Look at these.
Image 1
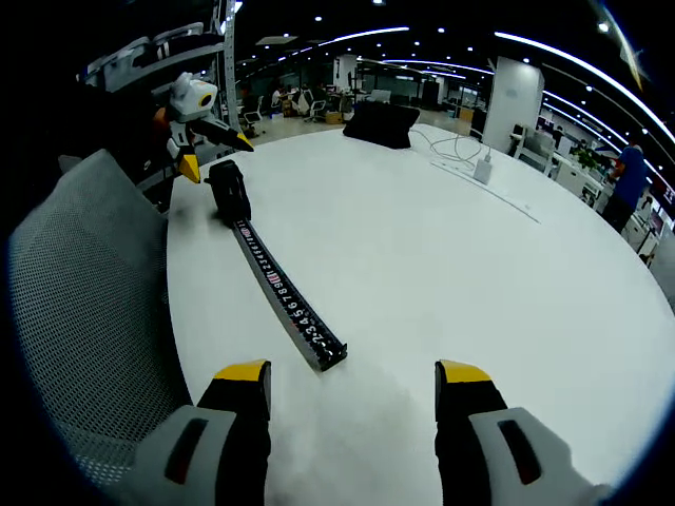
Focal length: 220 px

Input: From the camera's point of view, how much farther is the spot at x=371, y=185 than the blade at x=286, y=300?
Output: Around 0.20m
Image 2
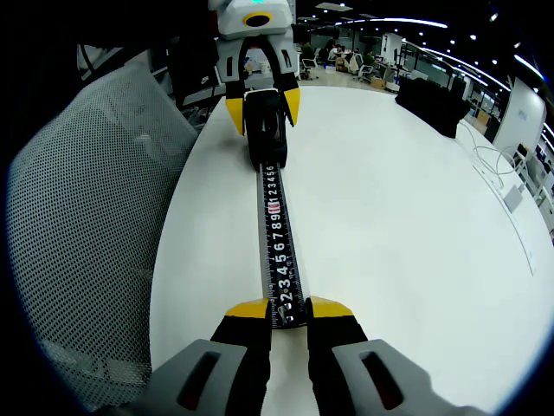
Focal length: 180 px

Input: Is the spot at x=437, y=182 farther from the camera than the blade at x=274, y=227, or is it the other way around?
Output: The spot at x=437, y=182
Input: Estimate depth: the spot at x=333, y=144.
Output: Around 0.25m
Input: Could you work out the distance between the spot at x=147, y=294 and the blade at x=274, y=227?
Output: Around 0.15m
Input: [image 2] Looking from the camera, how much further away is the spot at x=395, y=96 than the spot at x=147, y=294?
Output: Around 0.36m
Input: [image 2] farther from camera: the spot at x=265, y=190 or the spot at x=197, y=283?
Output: The spot at x=265, y=190
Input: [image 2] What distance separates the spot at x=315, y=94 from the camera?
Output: Around 0.43m
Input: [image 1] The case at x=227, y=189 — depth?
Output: Around 0.27m
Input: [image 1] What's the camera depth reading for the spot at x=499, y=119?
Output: Around 3.40m
